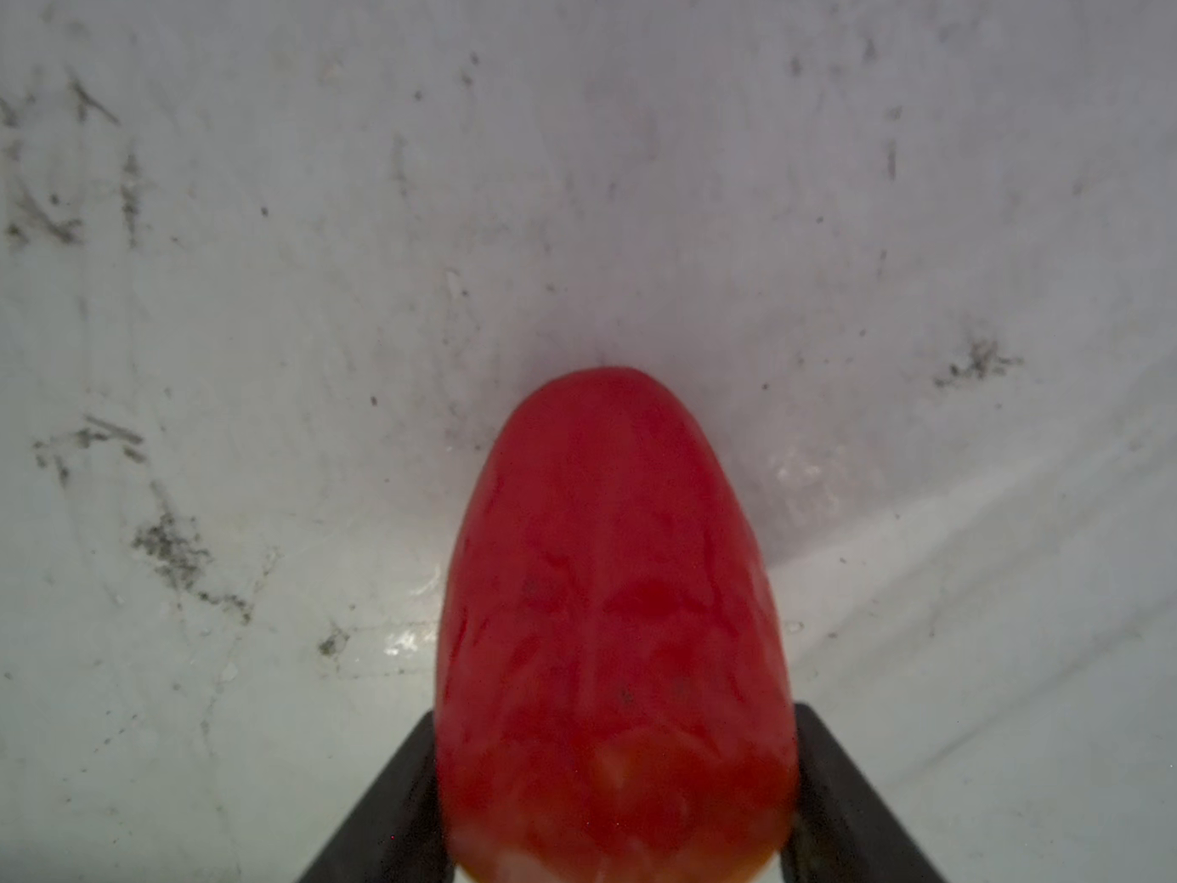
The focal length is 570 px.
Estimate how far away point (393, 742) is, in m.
0.13
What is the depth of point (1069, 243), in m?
0.09
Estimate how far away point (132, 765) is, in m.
0.14
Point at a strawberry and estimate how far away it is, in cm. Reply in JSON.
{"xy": [613, 699], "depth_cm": 7.1}
